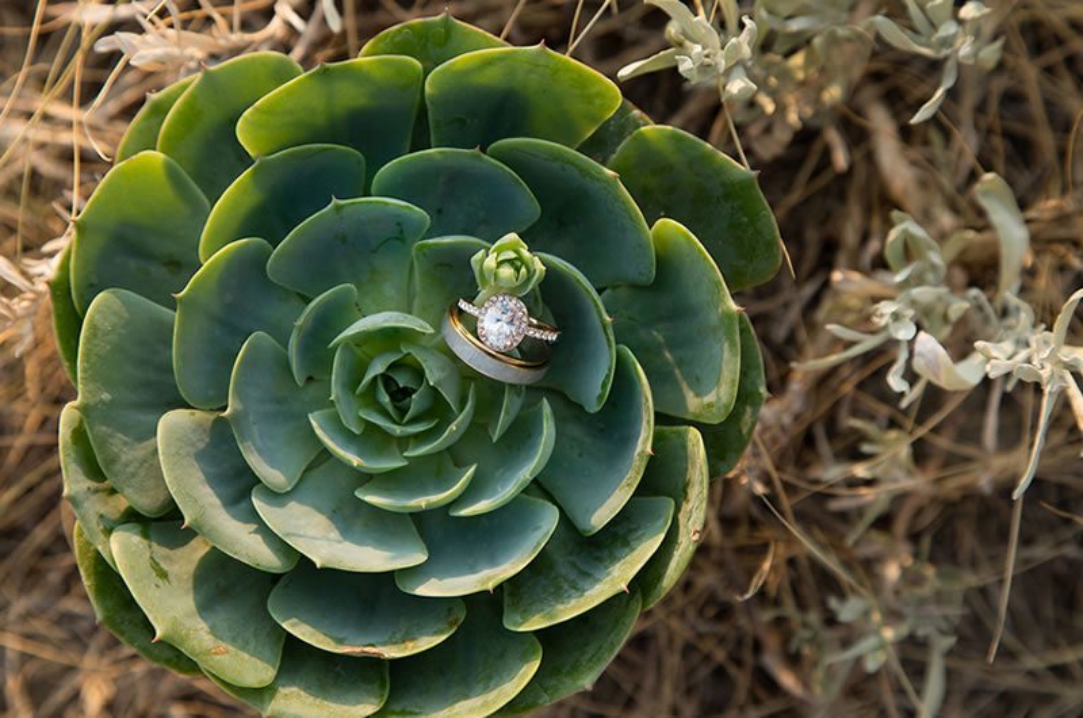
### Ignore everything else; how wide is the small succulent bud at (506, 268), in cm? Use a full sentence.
From the image, the width of the small succulent bud at (506, 268) is estimated at 1.2 cm.

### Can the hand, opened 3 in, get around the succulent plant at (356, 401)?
No.

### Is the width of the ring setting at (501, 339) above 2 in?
No.

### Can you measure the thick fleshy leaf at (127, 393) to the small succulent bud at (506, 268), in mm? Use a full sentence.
The actual distance between the thick fleshy leaf at (127, 393) and the small succulent bud at (506, 268) is close to 75 mm.

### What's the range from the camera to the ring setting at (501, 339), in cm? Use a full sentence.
Relative to the camera, the ring setting at (501, 339) sits at a depth of 32.9 cm.

